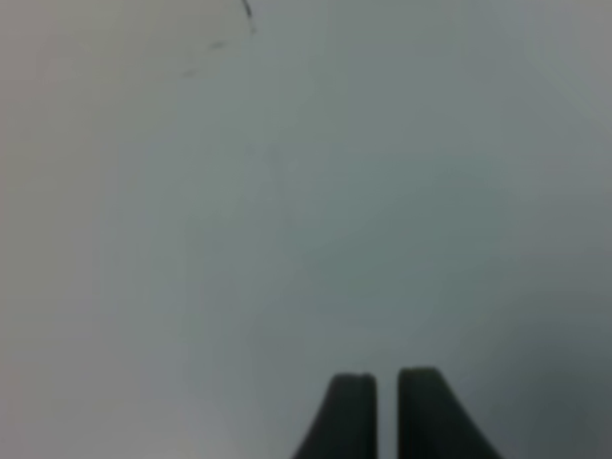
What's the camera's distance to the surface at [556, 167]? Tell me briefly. The depth is 33.3 cm.
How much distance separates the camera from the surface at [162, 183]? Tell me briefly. Estimated at 35.0 cm.
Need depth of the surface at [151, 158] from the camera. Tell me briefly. Its depth is about 35.5 cm.
